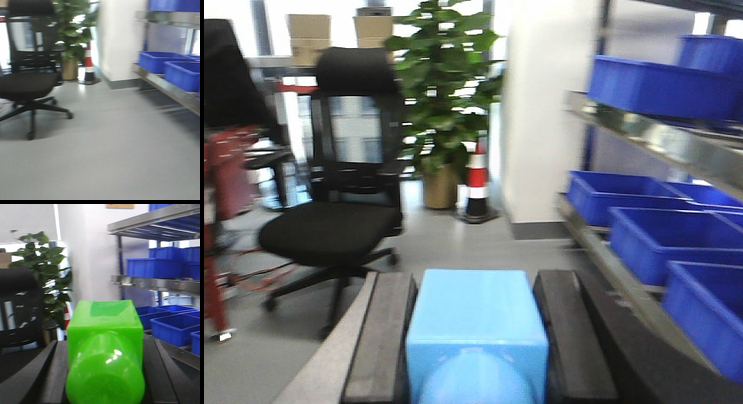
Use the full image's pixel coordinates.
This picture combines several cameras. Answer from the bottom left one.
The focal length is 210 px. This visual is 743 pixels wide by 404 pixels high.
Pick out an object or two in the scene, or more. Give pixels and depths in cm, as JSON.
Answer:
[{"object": "green block", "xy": [107, 325], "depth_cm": 8.5}]

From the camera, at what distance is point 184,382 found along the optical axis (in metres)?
0.077

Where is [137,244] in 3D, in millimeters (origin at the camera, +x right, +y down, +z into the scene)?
(425, -679, 2317)

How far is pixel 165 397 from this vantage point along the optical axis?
71mm

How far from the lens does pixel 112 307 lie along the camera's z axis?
0.105 meters

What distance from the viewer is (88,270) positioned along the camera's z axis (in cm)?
218.8

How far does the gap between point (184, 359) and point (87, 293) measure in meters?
1.185

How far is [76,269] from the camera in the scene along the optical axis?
2417 millimetres

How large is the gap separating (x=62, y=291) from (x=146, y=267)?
3.903 feet

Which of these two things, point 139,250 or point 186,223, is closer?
point 186,223

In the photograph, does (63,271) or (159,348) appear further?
(63,271)

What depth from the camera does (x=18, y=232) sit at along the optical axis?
2482mm

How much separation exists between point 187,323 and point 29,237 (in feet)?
6.318

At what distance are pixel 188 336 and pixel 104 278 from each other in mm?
1026

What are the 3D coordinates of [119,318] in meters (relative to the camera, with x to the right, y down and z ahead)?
(0.009, 0.006, 0.091)

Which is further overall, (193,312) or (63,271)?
(63,271)

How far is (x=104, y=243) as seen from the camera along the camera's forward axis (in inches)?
84.63

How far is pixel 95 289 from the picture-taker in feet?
7.305
